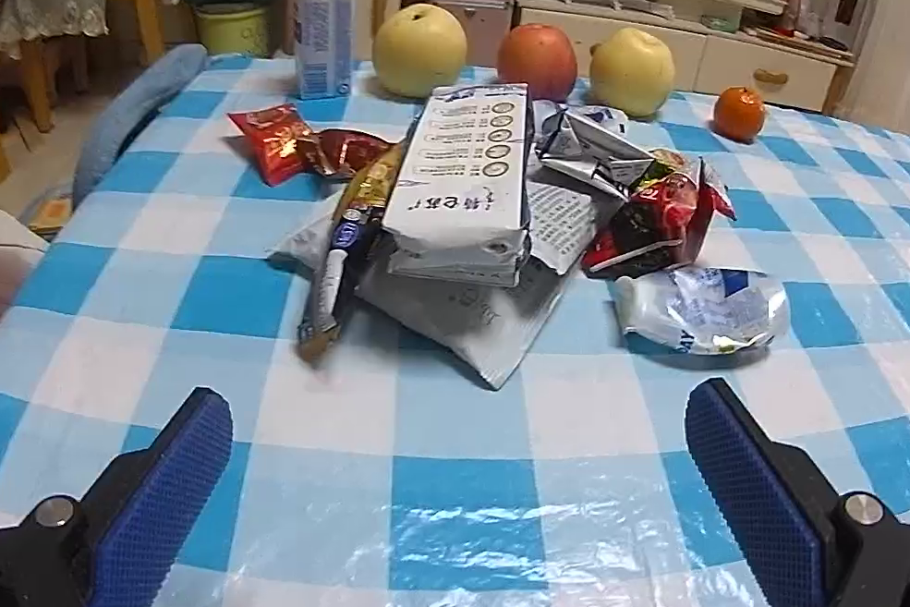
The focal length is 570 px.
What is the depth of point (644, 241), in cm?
29.8
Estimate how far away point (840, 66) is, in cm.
152.6
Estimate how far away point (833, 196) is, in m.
0.426
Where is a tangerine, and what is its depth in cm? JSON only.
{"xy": [737, 114], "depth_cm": 47.6}
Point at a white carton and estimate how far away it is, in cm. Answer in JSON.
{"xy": [466, 192], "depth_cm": 23.1}
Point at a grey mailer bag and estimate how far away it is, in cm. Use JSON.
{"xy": [476, 309], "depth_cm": 25.5}
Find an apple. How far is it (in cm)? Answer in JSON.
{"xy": [538, 62], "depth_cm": 46.4}
